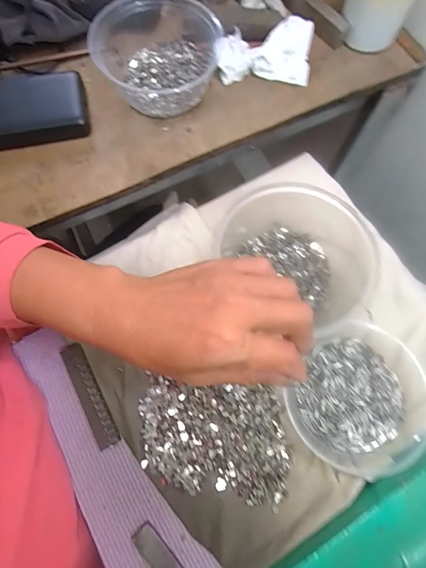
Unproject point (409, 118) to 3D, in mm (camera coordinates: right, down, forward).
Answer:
(280, -235, 479)

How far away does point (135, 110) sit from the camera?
0.387 meters

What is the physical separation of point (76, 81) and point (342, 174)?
41.8 centimetres

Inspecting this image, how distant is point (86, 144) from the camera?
0.377 m

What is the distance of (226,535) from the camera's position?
275 millimetres

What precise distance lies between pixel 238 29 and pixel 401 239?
41.2 centimetres

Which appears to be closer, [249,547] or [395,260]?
[249,547]

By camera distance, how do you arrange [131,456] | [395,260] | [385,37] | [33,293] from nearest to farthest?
[33,293], [131,456], [395,260], [385,37]

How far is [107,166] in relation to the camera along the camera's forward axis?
365 mm

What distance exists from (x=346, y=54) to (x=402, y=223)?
0.918 ft

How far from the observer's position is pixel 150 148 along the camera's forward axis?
1.218 ft

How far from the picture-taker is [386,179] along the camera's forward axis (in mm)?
545

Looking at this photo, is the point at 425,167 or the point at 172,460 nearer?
the point at 172,460

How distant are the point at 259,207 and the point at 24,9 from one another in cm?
34.5

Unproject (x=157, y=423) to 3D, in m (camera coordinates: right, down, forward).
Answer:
(-0.051, 0.127, 0.307)

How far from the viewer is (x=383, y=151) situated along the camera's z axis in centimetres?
52.0

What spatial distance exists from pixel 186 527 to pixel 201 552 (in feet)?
0.072

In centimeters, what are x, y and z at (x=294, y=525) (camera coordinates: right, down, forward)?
(6.6, 19.7, 27.4)

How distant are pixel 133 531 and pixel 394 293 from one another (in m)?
0.338

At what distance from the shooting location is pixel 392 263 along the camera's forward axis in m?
0.371

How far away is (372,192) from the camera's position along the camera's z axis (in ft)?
1.849

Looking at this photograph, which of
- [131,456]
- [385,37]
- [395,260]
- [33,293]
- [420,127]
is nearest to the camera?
[33,293]

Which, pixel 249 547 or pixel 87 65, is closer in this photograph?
pixel 249 547
